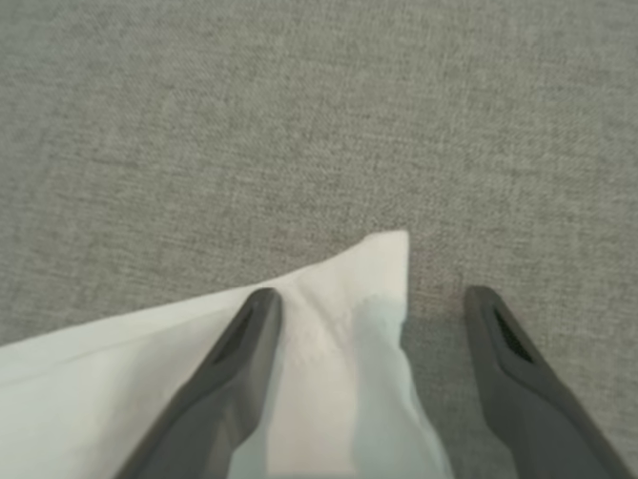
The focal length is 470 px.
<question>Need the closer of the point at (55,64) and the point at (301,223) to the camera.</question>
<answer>the point at (301,223)</answer>
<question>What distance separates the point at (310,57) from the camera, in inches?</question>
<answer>4.8 in</answer>
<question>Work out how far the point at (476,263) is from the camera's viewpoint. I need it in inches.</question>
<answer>4.0 in</answer>
